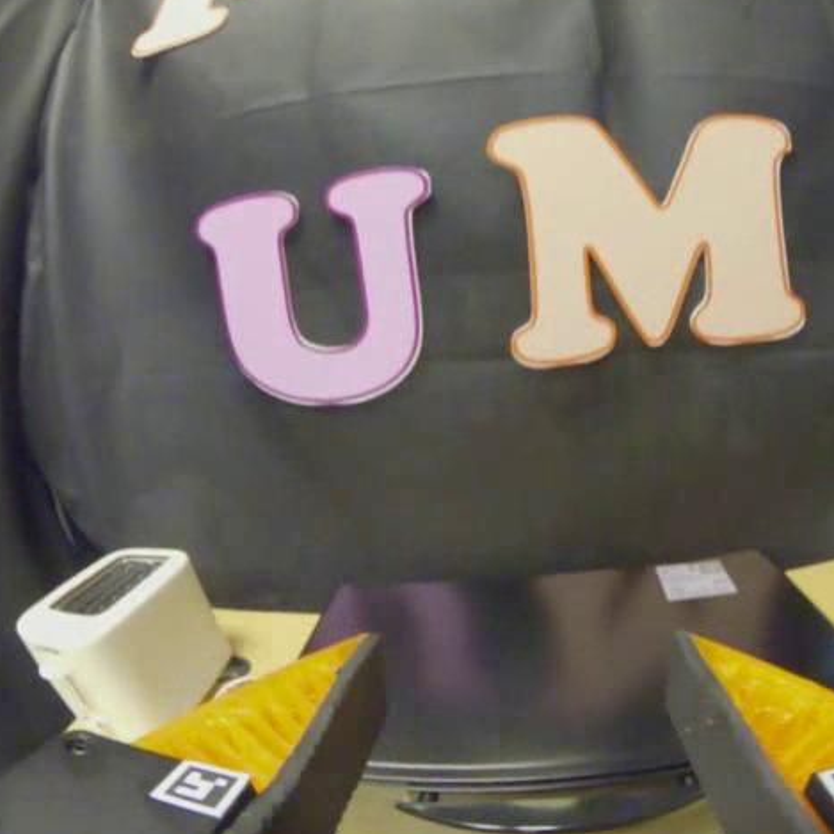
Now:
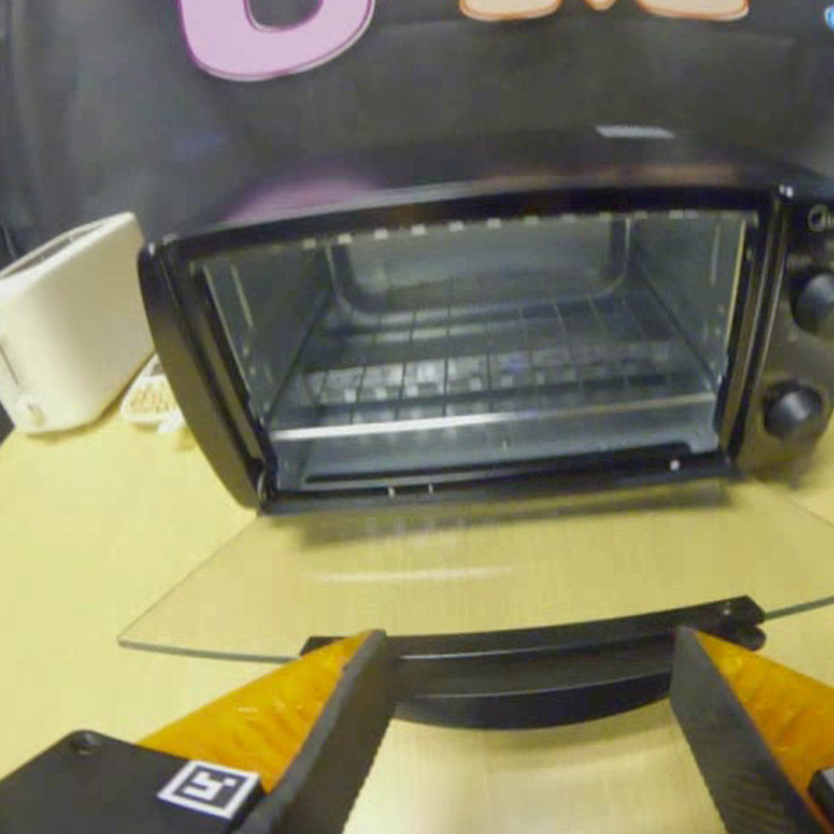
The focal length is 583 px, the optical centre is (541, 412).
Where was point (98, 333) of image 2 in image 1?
[164, 674]
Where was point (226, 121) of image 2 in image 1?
[278, 442]
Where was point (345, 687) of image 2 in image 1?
on the gripper
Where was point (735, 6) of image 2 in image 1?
[791, 318]
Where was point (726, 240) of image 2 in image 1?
hidden
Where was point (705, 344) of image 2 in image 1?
hidden
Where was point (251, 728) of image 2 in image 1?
on the gripper
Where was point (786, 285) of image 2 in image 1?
out of view
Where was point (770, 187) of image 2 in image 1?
out of view
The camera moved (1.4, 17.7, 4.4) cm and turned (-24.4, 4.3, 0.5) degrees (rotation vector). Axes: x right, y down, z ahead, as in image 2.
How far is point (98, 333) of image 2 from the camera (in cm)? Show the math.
In image 1: (164, 674)
Lens distortion: too large to triangulate
Depth ≈ 40.2 cm
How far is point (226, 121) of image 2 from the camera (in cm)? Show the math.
In image 1: (278, 442)
Lens distortion: too large to triangulate
Depth ≈ 52.8 cm
